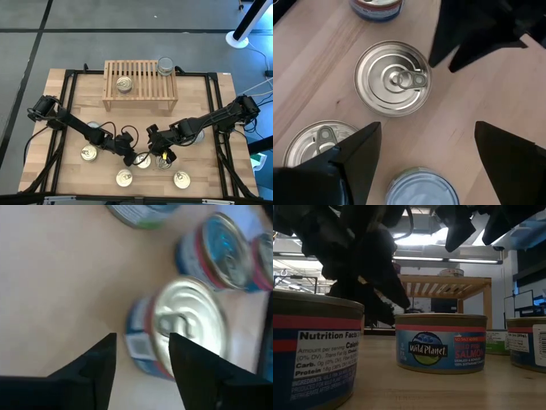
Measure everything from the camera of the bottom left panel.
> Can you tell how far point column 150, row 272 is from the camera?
18.6 centimeters
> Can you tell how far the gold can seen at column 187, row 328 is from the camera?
13.8 centimeters
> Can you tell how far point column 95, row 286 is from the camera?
14.7 centimeters
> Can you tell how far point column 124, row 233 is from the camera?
17.7 centimeters
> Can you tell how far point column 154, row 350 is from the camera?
12.3 centimeters
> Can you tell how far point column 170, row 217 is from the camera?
22.5 centimeters
